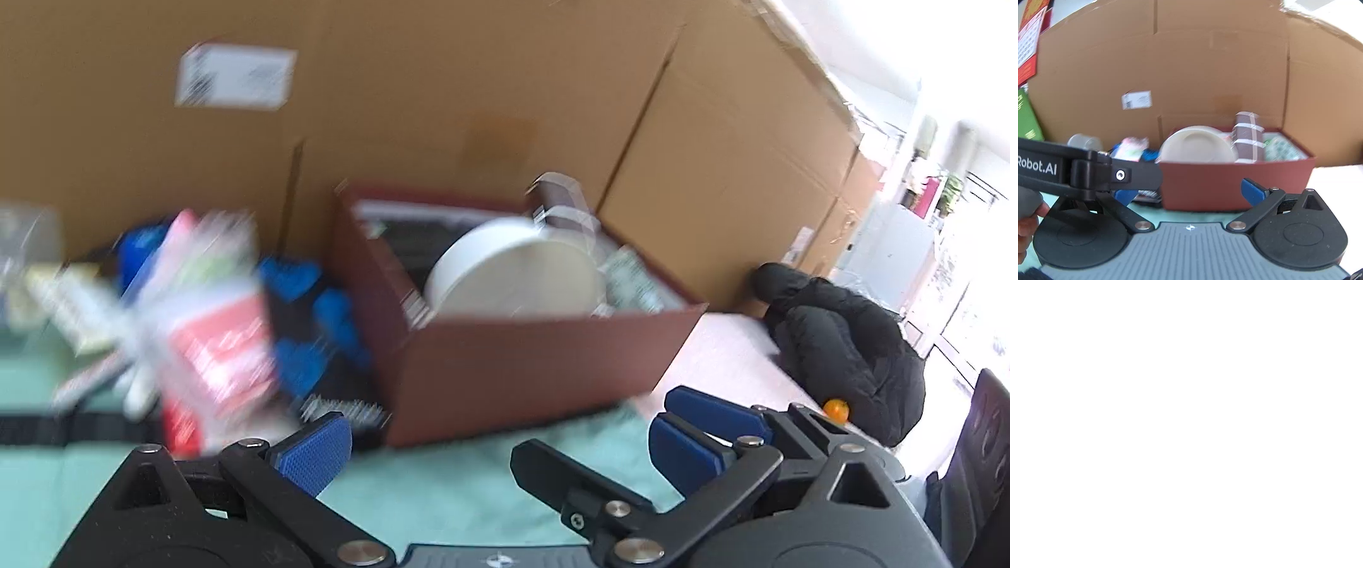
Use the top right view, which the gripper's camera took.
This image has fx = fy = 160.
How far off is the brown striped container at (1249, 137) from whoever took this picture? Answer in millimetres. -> 264
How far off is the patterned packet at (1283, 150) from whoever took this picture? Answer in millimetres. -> 280
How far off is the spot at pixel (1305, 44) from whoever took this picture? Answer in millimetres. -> 291
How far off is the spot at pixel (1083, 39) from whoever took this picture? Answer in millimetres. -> 309
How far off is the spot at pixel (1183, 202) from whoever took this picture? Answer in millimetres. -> 249
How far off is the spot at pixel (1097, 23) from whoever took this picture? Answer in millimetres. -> 292
